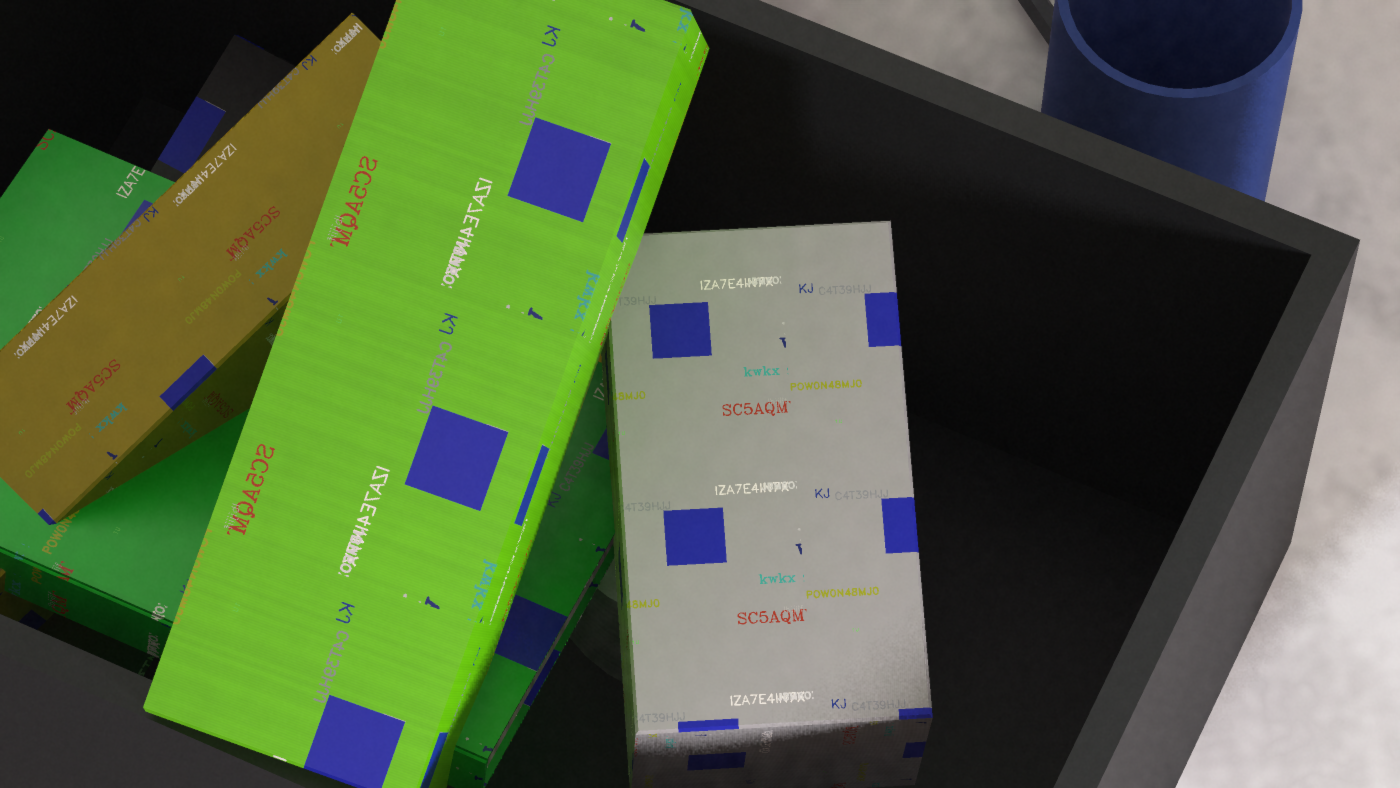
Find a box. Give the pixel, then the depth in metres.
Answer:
(765,512), 1.389 metres

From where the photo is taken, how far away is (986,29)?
5.435 feet

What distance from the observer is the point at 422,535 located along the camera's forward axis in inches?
52.69

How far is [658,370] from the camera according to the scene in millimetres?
1401

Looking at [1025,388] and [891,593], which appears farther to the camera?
[1025,388]

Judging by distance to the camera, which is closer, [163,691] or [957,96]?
[163,691]

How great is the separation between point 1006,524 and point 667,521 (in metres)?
0.21

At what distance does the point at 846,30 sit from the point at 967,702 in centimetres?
23.2

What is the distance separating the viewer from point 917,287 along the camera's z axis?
152.5cm

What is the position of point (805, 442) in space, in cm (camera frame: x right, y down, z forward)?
(2.7, 1.2, 139.5)

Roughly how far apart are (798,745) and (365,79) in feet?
0.69

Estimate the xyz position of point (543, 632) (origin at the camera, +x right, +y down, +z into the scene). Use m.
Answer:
(-0.041, 0.062, 1.417)

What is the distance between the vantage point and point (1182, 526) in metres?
1.38

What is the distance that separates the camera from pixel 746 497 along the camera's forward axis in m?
1.39

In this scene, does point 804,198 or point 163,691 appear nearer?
point 163,691

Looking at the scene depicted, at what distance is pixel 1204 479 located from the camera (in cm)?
138.7

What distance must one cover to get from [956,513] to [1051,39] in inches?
5.51

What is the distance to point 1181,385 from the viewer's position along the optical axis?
1.50 meters
